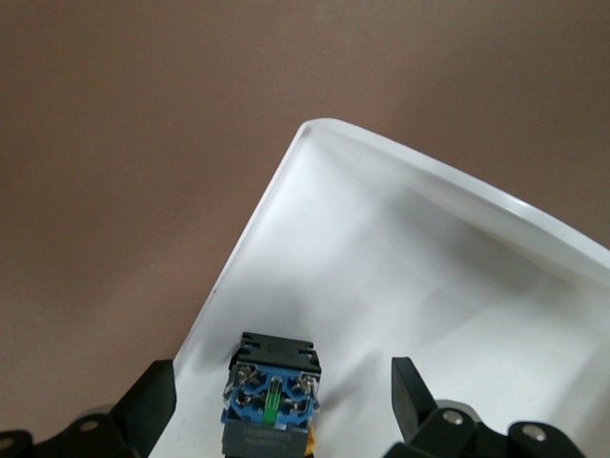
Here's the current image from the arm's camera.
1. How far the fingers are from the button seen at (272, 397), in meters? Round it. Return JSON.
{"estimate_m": 0.02}
